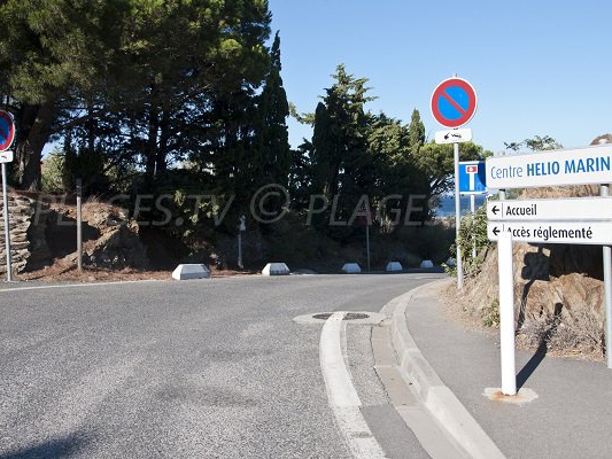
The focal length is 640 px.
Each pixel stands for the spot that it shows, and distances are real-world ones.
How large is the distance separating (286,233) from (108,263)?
527 inches

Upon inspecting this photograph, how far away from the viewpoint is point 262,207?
81.4 feet

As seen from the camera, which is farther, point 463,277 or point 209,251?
point 209,251

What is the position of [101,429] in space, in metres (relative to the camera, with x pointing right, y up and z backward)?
(-1.44, -1.41, -4.52)

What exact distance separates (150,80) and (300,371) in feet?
43.7

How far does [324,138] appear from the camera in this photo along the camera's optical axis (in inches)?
1379

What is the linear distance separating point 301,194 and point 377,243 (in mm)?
6466

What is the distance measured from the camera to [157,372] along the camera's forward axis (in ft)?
19.9

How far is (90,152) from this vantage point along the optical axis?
20110mm

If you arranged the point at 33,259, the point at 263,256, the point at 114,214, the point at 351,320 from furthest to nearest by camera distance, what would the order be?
the point at 263,256
the point at 114,214
the point at 33,259
the point at 351,320

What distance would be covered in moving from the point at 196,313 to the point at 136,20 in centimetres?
935

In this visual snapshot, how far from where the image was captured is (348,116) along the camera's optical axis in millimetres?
36261

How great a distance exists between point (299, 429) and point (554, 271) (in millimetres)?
3642

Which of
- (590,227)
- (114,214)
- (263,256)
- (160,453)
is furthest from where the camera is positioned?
(263,256)

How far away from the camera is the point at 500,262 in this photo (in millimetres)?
5073

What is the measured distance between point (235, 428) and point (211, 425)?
7.7 inches

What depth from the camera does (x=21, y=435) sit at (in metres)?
4.41

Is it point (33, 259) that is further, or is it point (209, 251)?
point (209, 251)

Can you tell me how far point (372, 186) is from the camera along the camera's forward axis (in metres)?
35.8

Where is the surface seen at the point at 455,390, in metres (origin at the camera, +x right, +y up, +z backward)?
(1.19, -1.28, -5.10)

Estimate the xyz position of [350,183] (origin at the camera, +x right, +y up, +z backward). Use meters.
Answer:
(2.44, 2.53, -34.92)

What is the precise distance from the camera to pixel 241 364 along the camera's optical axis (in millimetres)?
6427

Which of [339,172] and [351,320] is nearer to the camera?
[351,320]
